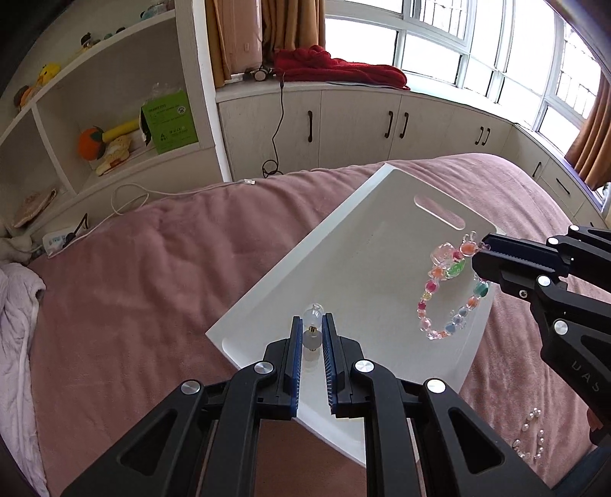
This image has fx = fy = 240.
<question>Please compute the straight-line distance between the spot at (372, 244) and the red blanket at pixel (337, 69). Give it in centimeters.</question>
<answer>75.8 centimeters</answer>
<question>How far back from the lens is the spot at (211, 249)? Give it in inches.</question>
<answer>12.5 inches</answer>
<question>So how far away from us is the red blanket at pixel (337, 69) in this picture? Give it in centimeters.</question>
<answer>64.1 centimeters</answer>
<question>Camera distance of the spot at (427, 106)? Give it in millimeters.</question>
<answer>763 millimeters</answer>
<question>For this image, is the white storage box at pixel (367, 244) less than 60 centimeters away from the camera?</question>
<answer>Yes</answer>
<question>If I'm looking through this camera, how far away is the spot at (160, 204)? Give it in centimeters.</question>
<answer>37.9 centimeters</answer>
